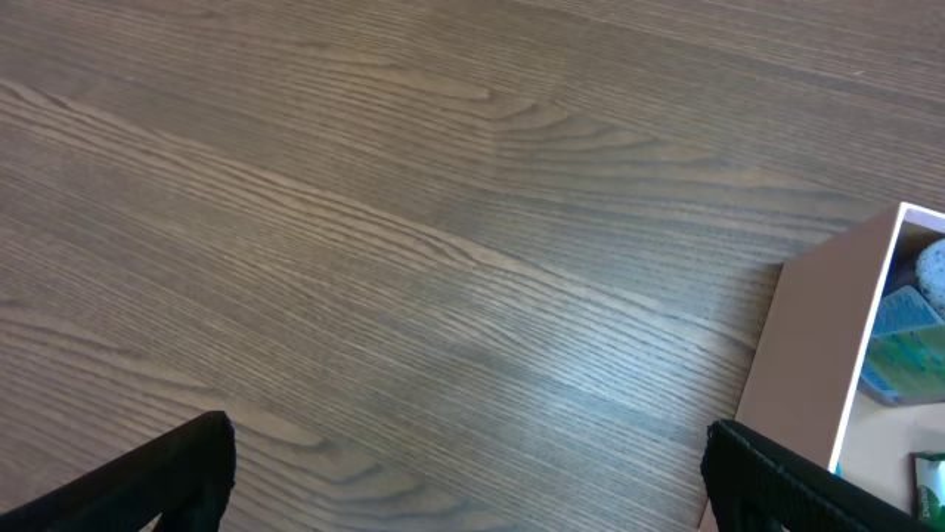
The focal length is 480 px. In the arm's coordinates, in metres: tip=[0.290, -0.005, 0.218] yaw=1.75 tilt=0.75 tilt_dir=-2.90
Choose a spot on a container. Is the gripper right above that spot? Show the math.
Container: at (823, 352)
Spot straight below the gripper: (493, 419)
Error right in the image ≈ 0.166 m
Error up in the image ≈ 0.034 m
Image right, in the arm's axes = (cos(yaw), sin(yaw)) = (cos(1.75), sin(1.75)) = (-0.178, 0.984)
Image up, in the arm's axes = (-sin(yaw), cos(yaw)) = (-0.984, -0.178)
Move = error right · image right + error up · image up = 0.166 · (-0.178, 0.984) + 0.034 · (-0.984, -0.178) = (-0.063, 0.157) m
New position = tip + move = (0.290, -0.005) + (-0.063, 0.157) = (0.227, 0.152) m
Distance to move = √((-0.063)² + 0.157²) = 0.169 m
Lined up (within 0.02 m)? 0.169 ≥ 0.02, so no
